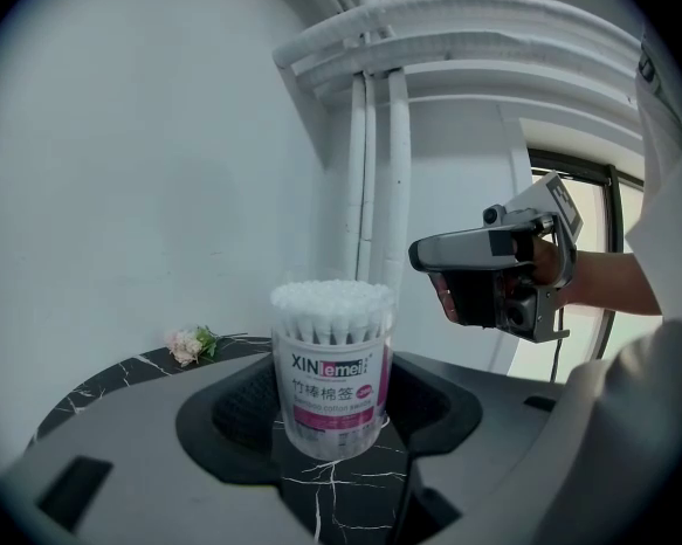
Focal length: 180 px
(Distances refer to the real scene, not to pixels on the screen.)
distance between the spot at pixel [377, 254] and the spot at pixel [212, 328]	0.740 m
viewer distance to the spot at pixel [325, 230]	1.076 m
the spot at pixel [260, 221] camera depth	0.707 m
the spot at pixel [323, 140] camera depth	1.005 m
